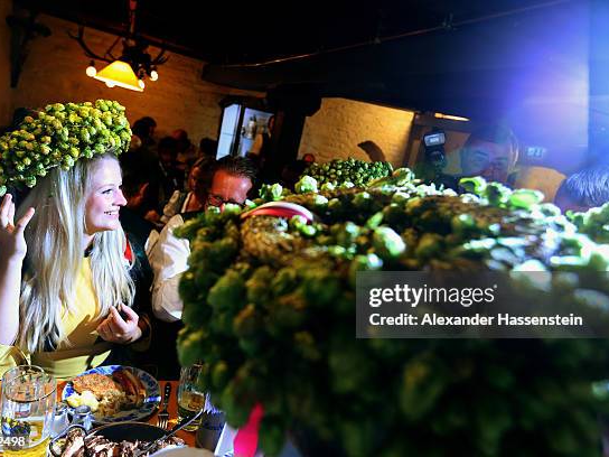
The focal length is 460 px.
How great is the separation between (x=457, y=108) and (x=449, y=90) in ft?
3.66

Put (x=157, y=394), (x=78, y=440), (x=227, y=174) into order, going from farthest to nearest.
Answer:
(x=227, y=174) > (x=157, y=394) > (x=78, y=440)

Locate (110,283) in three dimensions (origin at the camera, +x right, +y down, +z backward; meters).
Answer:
(-0.91, 0.26, -2.11)

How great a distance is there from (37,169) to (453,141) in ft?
28.4

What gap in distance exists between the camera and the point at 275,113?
5345 millimetres

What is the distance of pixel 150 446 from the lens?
1111mm

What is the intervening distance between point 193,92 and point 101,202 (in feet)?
26.1

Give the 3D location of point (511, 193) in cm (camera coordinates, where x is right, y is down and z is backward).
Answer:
(27, -5, -61)

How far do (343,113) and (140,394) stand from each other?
871 cm

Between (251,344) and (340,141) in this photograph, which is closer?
(251,344)

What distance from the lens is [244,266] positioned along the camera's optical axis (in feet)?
1.72

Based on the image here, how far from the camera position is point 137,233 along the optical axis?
2.98 metres

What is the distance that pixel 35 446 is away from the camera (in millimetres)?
1144

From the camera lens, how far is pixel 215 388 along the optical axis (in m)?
0.52

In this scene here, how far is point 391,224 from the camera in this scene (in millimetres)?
588

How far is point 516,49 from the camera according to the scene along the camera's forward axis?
1.92 m

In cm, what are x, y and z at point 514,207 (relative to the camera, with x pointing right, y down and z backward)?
(27, -3, -58)

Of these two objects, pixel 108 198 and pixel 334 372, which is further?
pixel 108 198

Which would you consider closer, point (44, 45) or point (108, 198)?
point (108, 198)

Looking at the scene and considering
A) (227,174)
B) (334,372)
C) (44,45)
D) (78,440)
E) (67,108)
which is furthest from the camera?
(44,45)

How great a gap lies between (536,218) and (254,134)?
22.1 ft

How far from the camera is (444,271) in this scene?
461 mm
